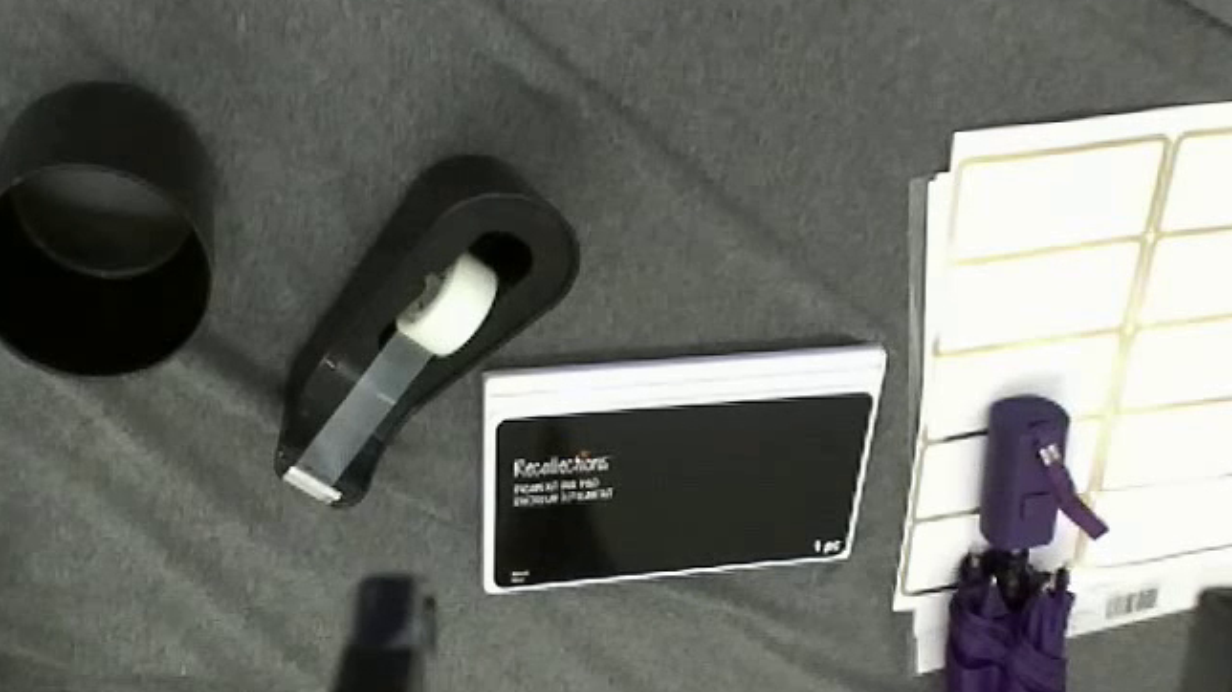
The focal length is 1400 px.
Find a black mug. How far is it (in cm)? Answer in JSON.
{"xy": [64, 224], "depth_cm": 56.2}
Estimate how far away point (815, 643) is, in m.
0.790
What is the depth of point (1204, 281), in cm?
69.8
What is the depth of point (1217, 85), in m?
0.636
